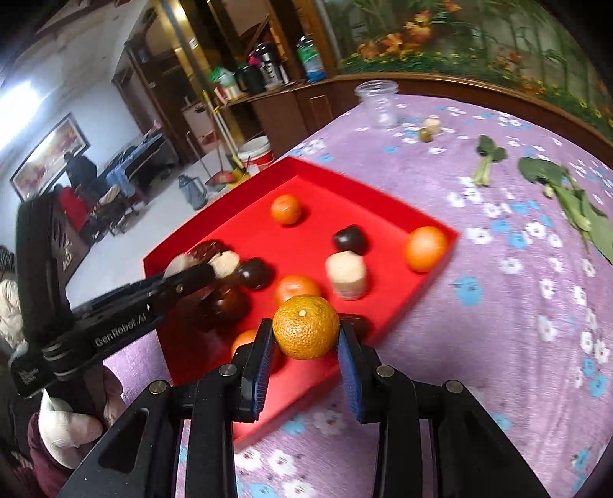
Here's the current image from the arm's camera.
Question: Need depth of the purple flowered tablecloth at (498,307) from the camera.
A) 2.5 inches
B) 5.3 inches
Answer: B) 5.3 inches

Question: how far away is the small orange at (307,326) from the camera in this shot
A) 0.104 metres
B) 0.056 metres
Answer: A) 0.104 metres

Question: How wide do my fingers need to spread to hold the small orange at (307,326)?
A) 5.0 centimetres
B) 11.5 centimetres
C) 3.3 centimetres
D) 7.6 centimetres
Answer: C) 3.3 centimetres

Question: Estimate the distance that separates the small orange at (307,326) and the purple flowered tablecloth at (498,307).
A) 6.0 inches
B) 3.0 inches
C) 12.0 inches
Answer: A) 6.0 inches

